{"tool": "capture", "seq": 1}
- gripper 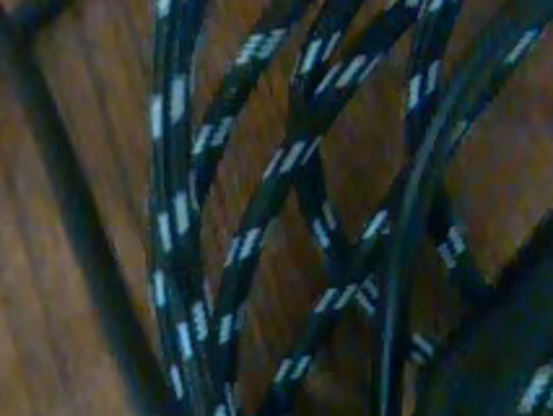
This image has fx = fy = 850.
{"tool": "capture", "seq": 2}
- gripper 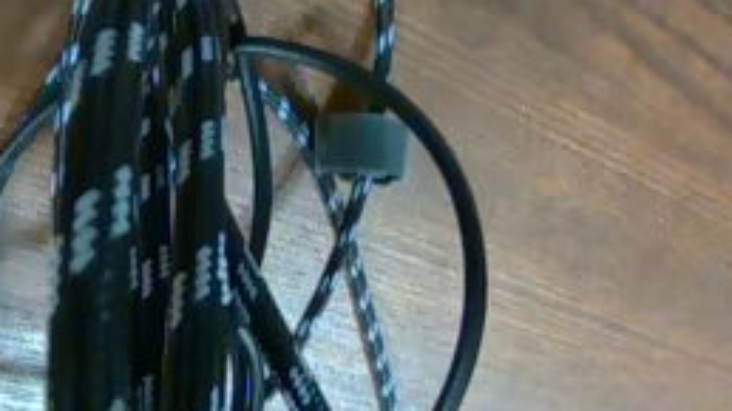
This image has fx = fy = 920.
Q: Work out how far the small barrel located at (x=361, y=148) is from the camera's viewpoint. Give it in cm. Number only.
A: 21.2
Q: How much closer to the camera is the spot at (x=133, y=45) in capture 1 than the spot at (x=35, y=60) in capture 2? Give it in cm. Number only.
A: 4.3
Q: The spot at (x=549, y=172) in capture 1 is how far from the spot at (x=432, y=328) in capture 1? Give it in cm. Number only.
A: 2.9
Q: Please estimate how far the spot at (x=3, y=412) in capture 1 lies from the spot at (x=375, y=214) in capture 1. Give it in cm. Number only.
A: 6.2
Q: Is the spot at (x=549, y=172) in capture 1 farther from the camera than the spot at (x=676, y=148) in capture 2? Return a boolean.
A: False
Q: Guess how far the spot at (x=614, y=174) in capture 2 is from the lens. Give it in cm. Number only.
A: 28.0
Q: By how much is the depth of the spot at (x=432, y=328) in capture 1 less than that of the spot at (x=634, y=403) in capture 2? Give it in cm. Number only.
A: 21.3
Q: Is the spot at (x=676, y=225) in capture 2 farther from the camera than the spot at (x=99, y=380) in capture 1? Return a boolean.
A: True
